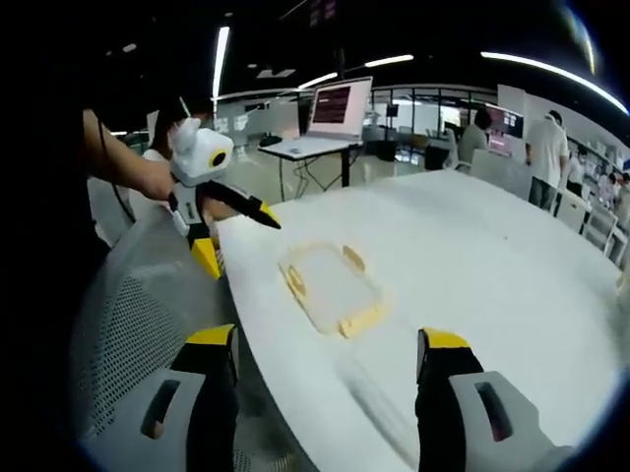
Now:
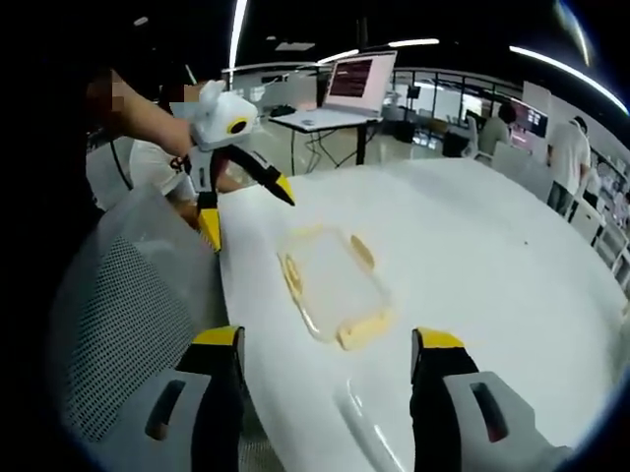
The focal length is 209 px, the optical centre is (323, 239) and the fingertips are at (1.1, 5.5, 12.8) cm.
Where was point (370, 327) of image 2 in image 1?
[367, 318]
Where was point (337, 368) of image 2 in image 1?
[341, 353]
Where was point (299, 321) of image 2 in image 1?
[304, 318]
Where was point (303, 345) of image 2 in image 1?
[309, 339]
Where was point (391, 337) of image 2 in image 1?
[388, 325]
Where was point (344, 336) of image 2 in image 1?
[345, 328]
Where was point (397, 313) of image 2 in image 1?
[390, 305]
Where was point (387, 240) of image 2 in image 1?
[375, 248]
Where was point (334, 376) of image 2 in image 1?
[339, 360]
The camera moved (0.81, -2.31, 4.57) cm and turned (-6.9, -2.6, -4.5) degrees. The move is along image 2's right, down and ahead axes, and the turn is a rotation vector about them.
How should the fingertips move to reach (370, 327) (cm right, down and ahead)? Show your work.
In image 1: (367, 318)
Lens distortion: small
Without the rotation = (367, 318) rotated by (6.9, 2.6, 4.5) degrees = (370, 294)
Shift in y = 294 - 327 = -33 px
Pixels from centre = 294 - 239 = 55 px
Depth = (focal length * move down - pixels from centre * move ahead) / shift = (209 * (-2.31) - 55 * 4.57) / (-33) = (-482.79 - 251.35) / (-33) = -734.14 / (-33) = 22.2 cm
Right of the camera: about 5.5 cm
Down from the camera: about 10.2 cm
From the fingertips = (right, down, depth) - fingertips = (5.5, 10.2, 22.2) - (1.1, 5.5, 12.8) = (4.4, 4.7, 9.4) cm
Between the fingers? no
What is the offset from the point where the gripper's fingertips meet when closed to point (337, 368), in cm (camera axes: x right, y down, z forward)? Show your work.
In image 1: (341, 353)
Lens distortion: too large to triangulate
Depth by eye: about 18.1 cm
Right of the camera: about 1.4 cm
Down from the camera: about 13.0 cm
From the fingertips = (right, down, depth) - fingertips = (1.4, 13.0, 18.1) - (1.1, 5.5, 12.8) = (0.3, 7.5, 5.3) cm
Between the fingers? no
